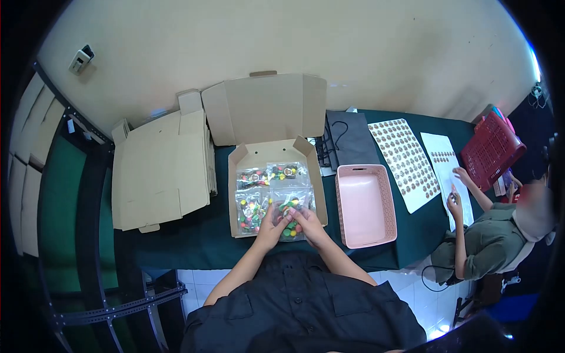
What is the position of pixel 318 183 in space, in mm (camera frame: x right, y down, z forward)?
(120, 15, 653)

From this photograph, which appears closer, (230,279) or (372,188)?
(230,279)

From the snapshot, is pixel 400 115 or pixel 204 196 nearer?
pixel 204 196

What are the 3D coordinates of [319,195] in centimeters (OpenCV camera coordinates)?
(12.4, 6.1, 64.6)

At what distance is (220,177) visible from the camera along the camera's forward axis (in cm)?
72.7

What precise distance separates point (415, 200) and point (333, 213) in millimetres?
421

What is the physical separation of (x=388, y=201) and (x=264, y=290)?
0.616 meters

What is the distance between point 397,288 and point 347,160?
1.425 metres

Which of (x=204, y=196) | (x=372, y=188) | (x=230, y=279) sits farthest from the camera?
(x=372, y=188)

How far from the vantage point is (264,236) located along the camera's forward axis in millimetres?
429

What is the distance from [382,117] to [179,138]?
0.973 meters

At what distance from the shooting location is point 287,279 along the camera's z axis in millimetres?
309

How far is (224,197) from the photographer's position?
70.4cm

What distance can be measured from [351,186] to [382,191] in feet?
0.463

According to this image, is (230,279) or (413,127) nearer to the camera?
(230,279)

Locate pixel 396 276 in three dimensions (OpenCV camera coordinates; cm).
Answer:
(102.2, 89.9, 124.6)

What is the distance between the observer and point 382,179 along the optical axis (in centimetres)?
70.2

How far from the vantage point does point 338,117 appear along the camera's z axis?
799 millimetres

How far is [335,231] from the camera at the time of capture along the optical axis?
2.210 feet

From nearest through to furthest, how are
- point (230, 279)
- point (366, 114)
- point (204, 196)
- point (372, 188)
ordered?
point (230, 279)
point (204, 196)
point (372, 188)
point (366, 114)

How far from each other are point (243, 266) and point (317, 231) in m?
0.206

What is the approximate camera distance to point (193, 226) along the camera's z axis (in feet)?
2.115

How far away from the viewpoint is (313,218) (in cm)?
44.1
